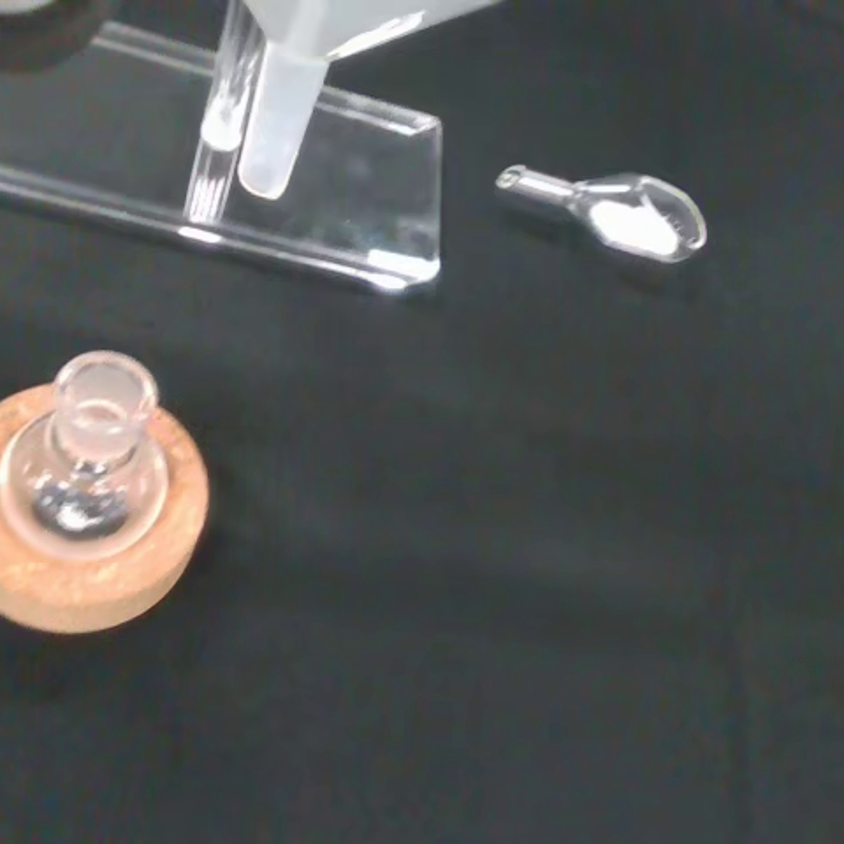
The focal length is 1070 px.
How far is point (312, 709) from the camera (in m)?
0.367
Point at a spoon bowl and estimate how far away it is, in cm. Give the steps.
Pixel: (628, 211)
Opposite edges: (499, 177), (706, 234)
Size in pixels = sqrt((706 - 499)^2 + (234 - 177)^2) = 215 px
Physical size ≈ 10.8 cm
Distance from the camera = focal length * physical size / size in pixels = 1070 * 10.8 / 215 = 53.7 cm
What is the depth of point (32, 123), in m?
0.436
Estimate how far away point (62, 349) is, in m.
0.397
